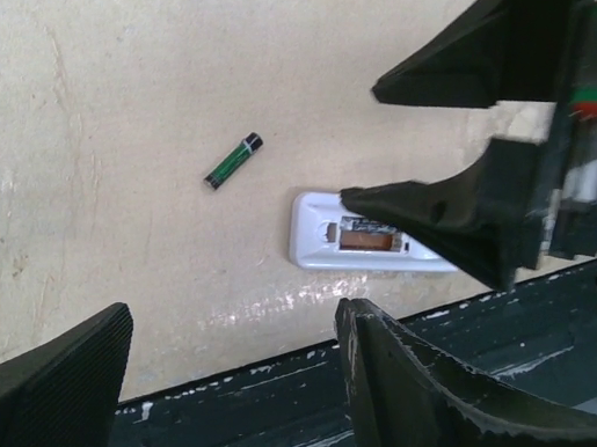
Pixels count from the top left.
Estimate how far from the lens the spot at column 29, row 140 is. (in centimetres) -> 26.4 centimeters
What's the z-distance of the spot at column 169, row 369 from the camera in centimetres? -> 30.1 centimeters
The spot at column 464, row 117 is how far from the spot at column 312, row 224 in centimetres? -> 15.0 centimeters
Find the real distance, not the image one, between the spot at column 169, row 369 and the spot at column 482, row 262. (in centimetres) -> 19.9 centimeters
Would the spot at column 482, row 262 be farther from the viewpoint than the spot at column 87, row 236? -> no
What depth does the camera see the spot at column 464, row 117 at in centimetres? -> 37.2 centimeters
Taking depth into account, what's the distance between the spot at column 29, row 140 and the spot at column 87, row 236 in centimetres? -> 6.1 centimeters
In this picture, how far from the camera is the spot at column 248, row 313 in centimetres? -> 31.8 centimeters
